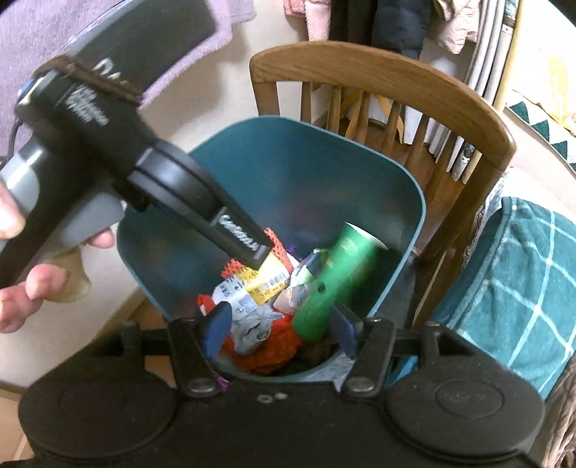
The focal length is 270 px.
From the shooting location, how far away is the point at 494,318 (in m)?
0.267

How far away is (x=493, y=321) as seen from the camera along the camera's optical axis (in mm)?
266

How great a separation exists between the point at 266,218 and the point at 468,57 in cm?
107.9

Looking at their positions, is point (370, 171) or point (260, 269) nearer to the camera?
point (370, 171)

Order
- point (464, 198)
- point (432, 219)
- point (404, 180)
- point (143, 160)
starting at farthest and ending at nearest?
point (432, 219) → point (464, 198) → point (404, 180) → point (143, 160)

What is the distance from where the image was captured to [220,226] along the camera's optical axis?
159 mm

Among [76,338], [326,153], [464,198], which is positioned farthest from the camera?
[76,338]

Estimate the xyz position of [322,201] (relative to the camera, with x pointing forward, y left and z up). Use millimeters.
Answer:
(323, -47, 53)

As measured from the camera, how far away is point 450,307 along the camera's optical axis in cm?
34.2

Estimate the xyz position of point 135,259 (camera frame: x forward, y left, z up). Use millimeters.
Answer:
(194, 120, -12)

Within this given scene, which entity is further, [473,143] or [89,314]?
[89,314]

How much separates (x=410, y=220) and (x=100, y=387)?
0.226 m

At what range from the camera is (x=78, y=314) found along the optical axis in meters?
0.706

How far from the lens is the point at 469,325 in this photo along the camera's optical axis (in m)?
0.286

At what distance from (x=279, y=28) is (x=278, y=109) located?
61.0 centimetres

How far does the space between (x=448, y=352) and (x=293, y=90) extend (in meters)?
1.181

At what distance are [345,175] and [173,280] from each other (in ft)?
0.702

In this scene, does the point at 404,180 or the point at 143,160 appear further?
the point at 404,180

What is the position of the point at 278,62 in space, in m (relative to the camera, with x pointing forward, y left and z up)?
(0.355, 0.009, 0.289)

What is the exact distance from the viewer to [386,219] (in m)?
0.258

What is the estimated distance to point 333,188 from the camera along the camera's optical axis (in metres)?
0.295

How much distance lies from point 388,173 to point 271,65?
0.283 m

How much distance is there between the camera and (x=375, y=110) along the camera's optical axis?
1.159 meters
